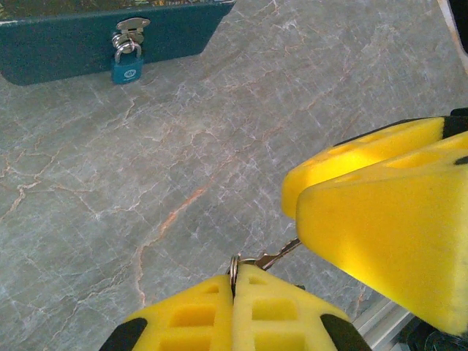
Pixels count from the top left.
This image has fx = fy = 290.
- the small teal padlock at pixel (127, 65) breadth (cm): 2.4
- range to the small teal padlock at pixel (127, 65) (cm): 22.2
